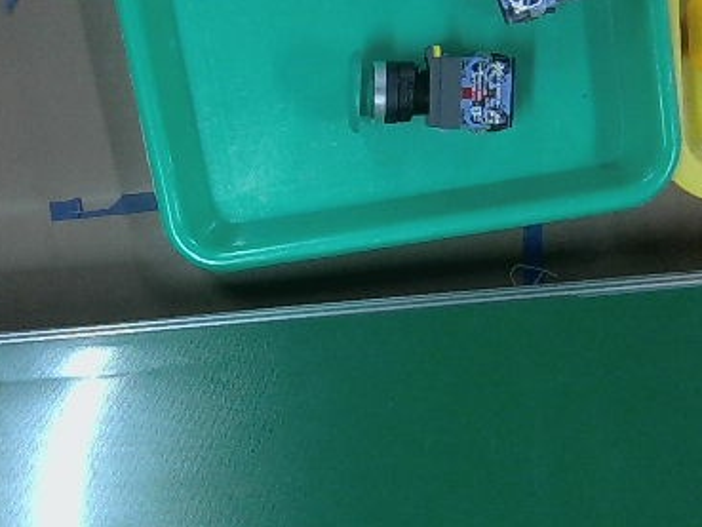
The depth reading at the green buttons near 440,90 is 0.416 m.
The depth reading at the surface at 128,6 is 0.424 m.
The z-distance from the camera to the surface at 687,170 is 0.424 m.
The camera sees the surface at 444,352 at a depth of 0.399 m.
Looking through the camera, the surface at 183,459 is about 0.411 m away.
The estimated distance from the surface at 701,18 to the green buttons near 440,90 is 0.127 m.
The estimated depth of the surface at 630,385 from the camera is 0.398 m.
